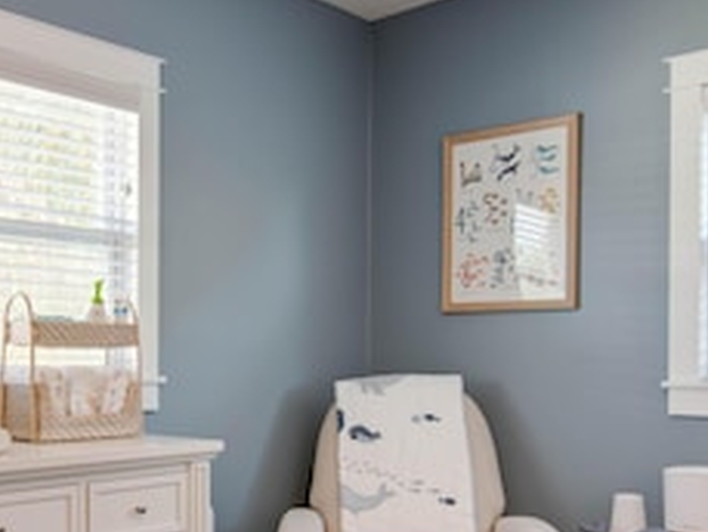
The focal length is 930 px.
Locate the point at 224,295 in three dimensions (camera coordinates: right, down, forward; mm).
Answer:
(-462, 105, 3208)

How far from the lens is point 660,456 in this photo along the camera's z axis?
125 inches

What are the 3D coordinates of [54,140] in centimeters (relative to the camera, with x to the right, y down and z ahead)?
(-89, -37, 270)

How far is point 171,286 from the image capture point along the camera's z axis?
3012mm

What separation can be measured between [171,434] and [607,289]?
5.04ft

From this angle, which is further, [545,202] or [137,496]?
[545,202]

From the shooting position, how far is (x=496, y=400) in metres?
3.51

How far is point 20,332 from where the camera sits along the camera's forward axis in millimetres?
2519

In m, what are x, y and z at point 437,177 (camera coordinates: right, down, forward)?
(0.29, -0.32, 3.73)

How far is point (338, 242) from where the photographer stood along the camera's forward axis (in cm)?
374

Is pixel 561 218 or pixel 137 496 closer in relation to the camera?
pixel 137 496

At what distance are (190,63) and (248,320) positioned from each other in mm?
894

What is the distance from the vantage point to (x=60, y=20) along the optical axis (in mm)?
2717

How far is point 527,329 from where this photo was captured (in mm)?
3467

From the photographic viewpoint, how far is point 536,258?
3.46 m

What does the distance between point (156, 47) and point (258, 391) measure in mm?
1221

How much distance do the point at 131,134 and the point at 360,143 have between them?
120cm

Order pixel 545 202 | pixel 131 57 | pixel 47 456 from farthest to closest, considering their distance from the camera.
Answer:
pixel 545 202
pixel 131 57
pixel 47 456

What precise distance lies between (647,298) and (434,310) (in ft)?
2.56

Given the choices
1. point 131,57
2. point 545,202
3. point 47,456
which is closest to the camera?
point 47,456

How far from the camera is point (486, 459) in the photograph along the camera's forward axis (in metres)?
3.20

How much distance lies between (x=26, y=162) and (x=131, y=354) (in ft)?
2.16

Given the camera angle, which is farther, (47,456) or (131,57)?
(131,57)
